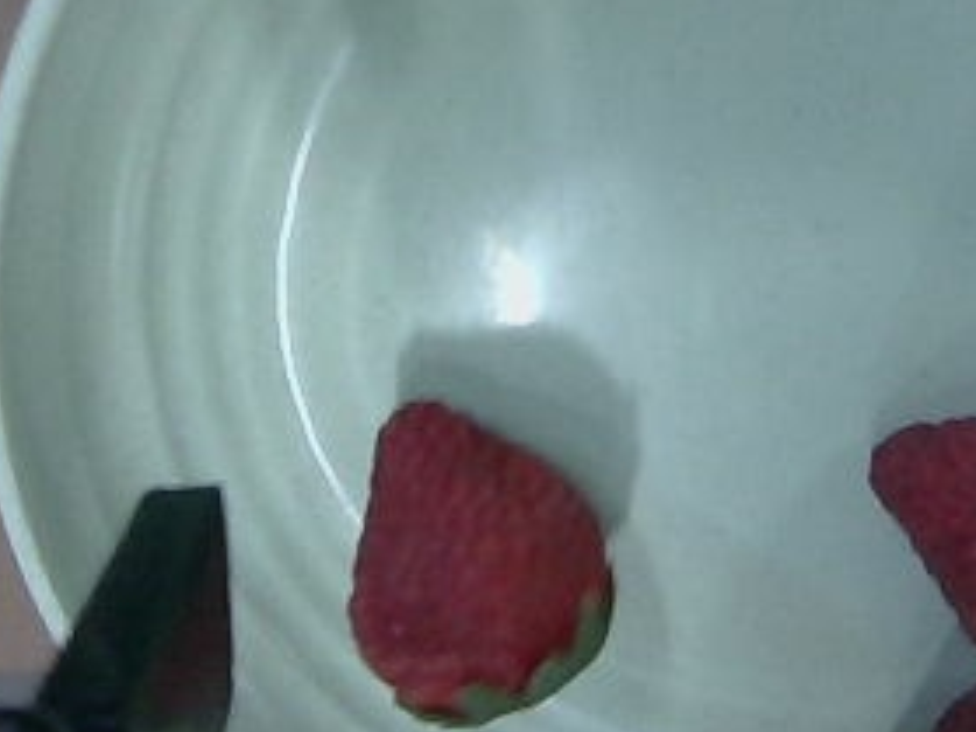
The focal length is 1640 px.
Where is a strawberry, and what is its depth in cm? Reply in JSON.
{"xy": [481, 572], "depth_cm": 19.1}
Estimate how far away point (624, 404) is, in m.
0.200
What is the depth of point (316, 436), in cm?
20.2
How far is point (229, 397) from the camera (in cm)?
19.8
